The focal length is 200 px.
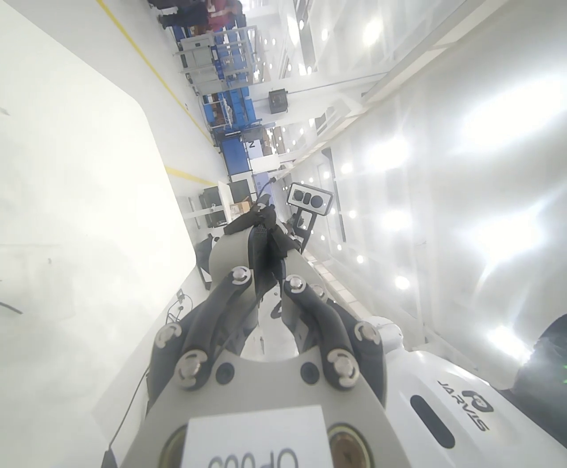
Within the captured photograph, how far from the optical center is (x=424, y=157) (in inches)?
145.84

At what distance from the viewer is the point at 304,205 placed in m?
0.288

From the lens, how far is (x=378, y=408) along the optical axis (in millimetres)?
53

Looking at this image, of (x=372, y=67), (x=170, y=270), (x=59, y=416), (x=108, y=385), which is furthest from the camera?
(x=372, y=67)

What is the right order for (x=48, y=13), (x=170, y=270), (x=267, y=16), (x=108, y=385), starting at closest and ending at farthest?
(x=108, y=385) → (x=170, y=270) → (x=48, y=13) → (x=267, y=16)

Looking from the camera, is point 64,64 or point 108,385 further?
point 64,64

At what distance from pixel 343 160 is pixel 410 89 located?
7.694ft

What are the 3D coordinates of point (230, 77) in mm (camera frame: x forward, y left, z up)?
(4684, 1010, 3666)

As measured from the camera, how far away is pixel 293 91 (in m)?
4.992

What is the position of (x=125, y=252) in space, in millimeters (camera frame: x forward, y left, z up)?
(425, 318, -44)

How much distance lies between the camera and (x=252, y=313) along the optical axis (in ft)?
0.322

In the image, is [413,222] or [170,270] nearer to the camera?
[170,270]

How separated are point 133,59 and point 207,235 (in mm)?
2273

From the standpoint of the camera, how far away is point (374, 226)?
205.44 inches

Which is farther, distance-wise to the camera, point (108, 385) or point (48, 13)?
point (48, 13)

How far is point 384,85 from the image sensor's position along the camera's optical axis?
4061 mm

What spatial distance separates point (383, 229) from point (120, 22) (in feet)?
18.745

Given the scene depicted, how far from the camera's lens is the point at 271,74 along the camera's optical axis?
17.470 feet

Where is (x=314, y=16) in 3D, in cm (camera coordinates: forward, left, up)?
(502.9, -105.8, 549.3)

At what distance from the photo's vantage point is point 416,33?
10.885ft

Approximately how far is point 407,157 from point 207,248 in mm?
4264

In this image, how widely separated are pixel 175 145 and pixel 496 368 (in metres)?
6.168

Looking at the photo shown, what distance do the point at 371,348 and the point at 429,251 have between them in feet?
16.354
